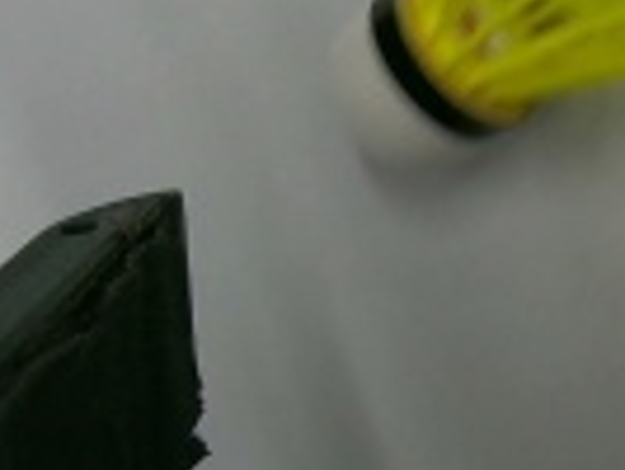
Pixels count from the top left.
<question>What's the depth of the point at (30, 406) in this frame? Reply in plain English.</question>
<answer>The estimated depth of the point at (30, 406) from the camera is 3.0 in.</answer>
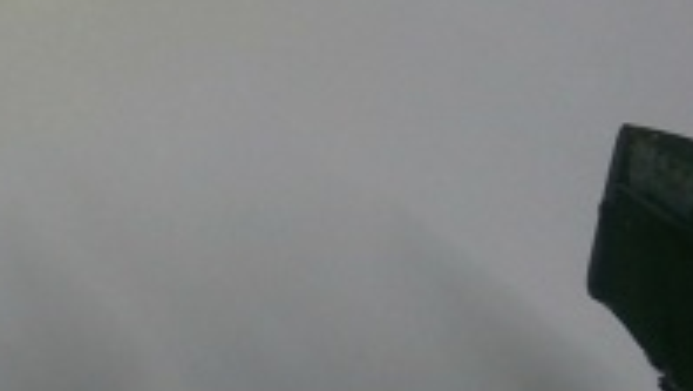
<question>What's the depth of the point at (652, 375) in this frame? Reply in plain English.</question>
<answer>The estimated depth of the point at (652, 375) from the camera is 6.9 in.</answer>
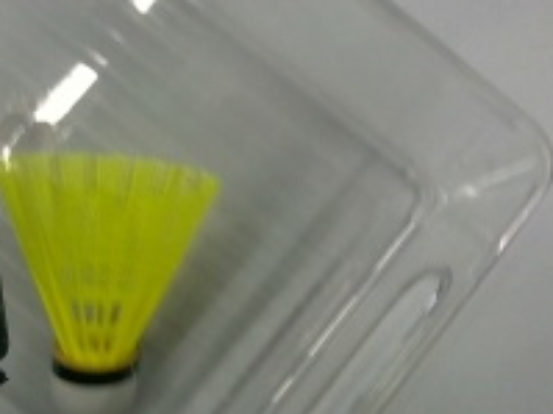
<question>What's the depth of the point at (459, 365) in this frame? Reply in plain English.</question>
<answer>The estimated depth of the point at (459, 365) from the camera is 8.5 in.</answer>
